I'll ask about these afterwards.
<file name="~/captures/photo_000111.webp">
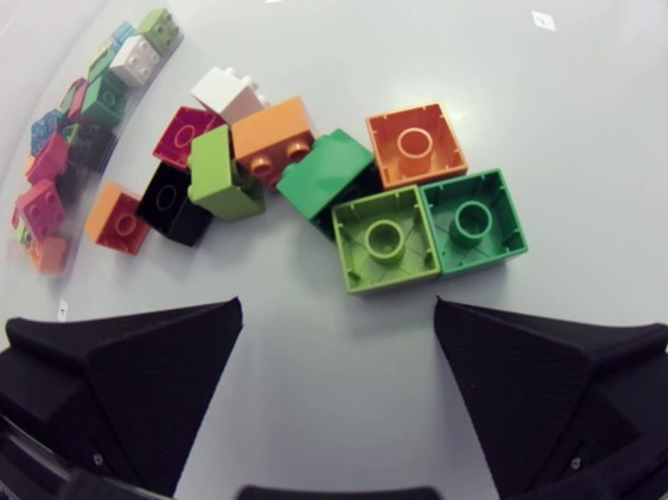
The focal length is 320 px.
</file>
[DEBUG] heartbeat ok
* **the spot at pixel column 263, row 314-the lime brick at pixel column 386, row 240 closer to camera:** The lime brick at pixel column 386, row 240
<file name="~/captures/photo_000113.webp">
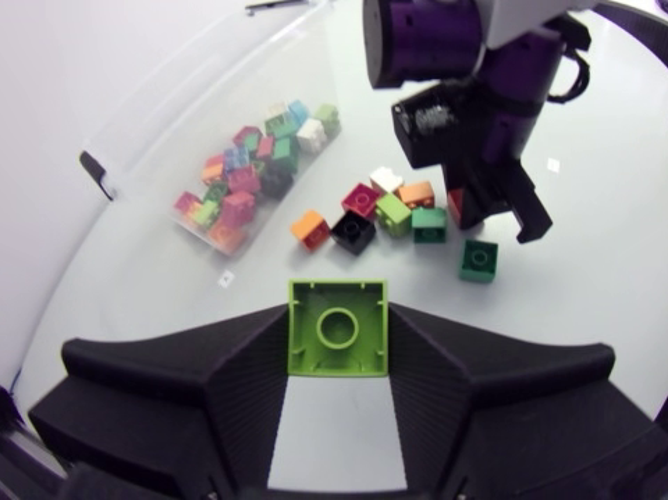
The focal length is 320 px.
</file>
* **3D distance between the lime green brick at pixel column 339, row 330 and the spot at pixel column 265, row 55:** 23.3 cm
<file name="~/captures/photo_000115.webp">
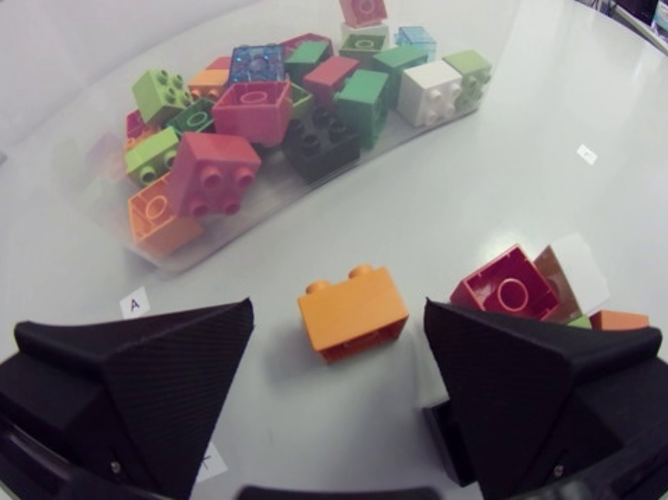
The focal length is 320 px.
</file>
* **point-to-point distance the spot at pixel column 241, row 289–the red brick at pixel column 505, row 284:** 11.1 cm
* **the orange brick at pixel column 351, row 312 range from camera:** 9.8 cm
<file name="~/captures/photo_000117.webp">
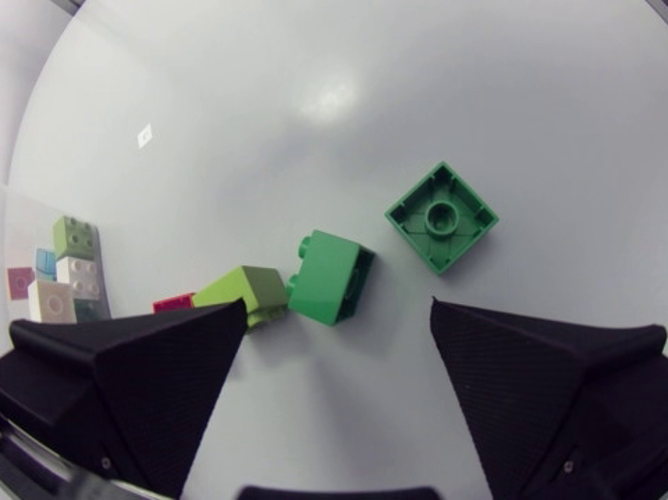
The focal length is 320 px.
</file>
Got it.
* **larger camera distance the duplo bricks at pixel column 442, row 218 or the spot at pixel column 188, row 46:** The spot at pixel column 188, row 46
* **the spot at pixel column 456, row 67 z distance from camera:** 13.6 cm
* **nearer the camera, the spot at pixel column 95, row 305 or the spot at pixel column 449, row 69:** The spot at pixel column 449, row 69
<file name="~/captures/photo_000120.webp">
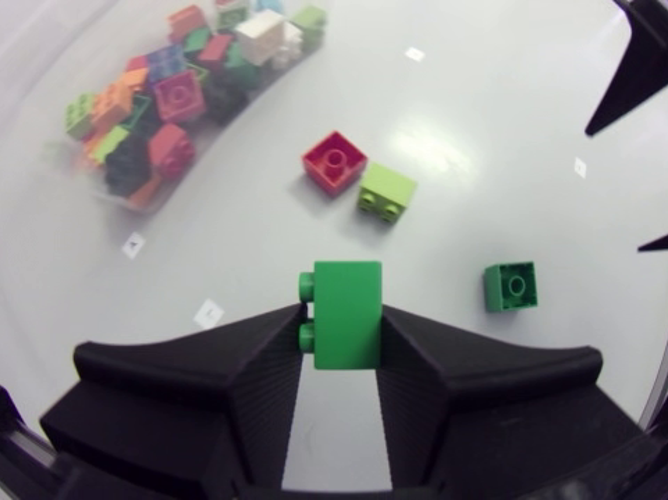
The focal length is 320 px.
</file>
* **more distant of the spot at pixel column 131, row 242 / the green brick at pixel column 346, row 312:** The spot at pixel column 131, row 242
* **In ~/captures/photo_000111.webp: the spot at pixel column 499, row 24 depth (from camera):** 13.5 cm
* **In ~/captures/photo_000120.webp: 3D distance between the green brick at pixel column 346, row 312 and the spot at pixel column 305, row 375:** 11.6 cm
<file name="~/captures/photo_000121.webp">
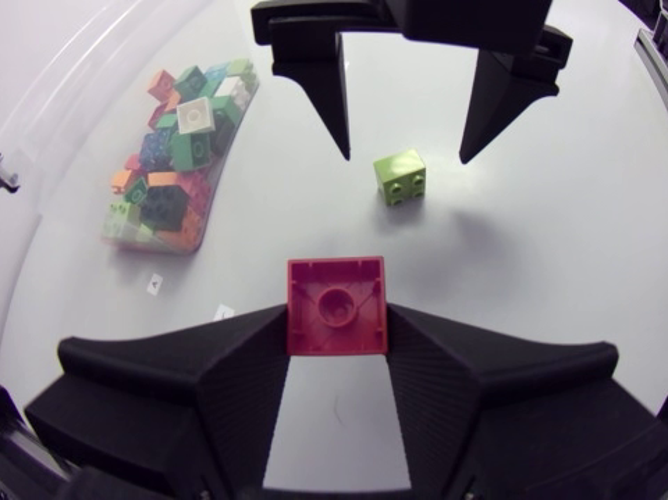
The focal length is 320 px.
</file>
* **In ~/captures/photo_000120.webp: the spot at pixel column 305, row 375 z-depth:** 19.2 cm
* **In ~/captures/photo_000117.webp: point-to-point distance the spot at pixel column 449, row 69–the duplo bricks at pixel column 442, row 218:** 8.5 cm
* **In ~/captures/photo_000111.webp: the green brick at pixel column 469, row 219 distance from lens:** 10.8 cm
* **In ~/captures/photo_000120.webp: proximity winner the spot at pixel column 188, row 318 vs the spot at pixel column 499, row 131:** The spot at pixel column 188, row 318
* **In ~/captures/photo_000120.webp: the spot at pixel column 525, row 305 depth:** 18.5 cm
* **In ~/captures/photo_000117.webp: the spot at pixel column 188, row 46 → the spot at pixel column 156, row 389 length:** 25.8 cm
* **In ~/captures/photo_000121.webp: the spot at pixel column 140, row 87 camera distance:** 17.2 cm
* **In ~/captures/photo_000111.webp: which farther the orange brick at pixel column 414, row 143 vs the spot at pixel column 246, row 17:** The spot at pixel column 246, row 17
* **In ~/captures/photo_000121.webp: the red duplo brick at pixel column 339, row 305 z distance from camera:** 10.4 cm
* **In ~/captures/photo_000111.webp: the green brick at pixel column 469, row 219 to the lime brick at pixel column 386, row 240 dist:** 3.2 cm
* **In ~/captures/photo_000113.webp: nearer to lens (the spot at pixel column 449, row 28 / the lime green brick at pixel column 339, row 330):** The lime green brick at pixel column 339, row 330
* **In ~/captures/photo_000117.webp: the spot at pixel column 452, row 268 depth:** 13.1 cm
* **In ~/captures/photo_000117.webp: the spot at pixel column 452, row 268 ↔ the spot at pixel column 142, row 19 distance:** 40.0 cm
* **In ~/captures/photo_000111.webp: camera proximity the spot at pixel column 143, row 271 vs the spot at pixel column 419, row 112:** The spot at pixel column 419, row 112
